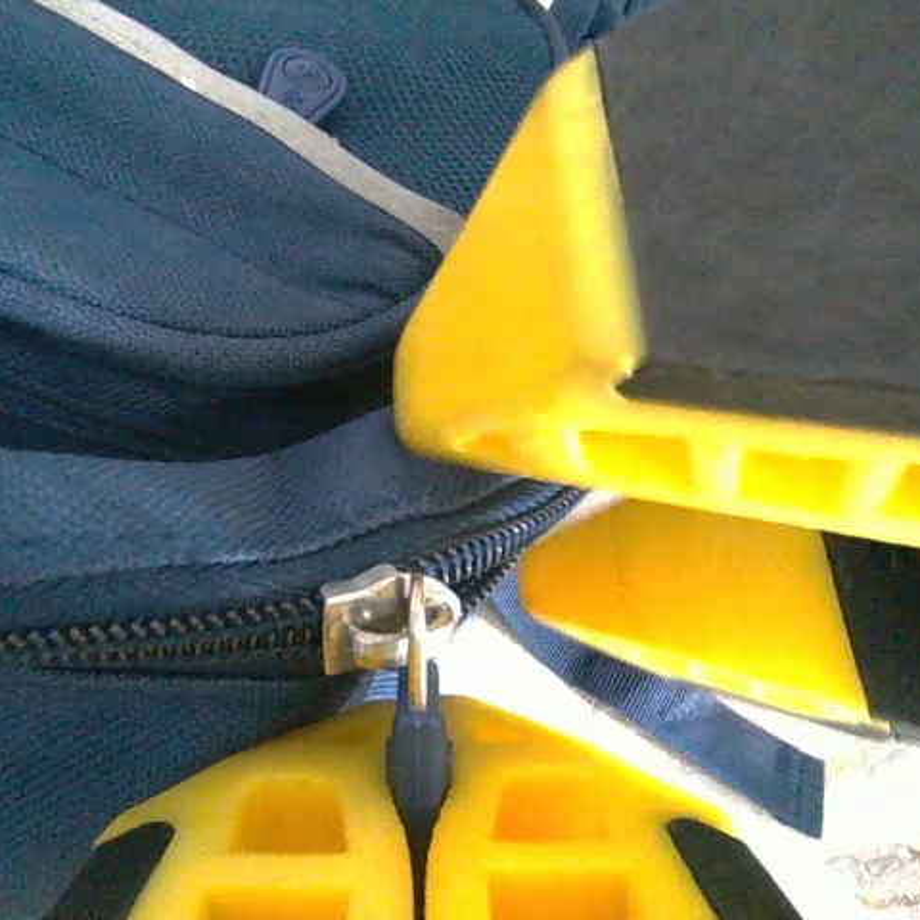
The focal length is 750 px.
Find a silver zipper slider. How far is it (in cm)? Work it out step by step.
Pixel: (376, 608)
Edges: (367, 670), (402, 572)
Size in pixels = √((402 − 367)² + (670 − 572)²) = 104 px
Physical size ≈ 1.2 cm
Depth = focal length × physical size ÷ size in pixels = 750 × 1.2 ÷ 104 = 8.7 cm
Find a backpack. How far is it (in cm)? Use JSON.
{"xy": [115, 403], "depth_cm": 11.0}
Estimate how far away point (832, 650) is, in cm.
10.6
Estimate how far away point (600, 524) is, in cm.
12.9
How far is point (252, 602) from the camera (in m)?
0.079
